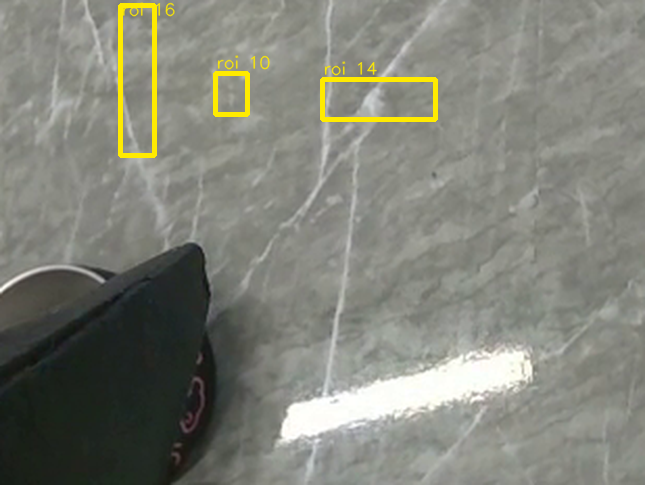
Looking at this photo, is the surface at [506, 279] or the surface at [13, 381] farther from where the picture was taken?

the surface at [506, 279]

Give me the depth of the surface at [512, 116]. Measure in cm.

40.2 centimetres

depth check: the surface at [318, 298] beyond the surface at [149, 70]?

nope

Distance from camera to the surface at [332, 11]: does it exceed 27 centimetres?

yep

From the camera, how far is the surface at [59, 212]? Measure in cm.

52.9 centimetres

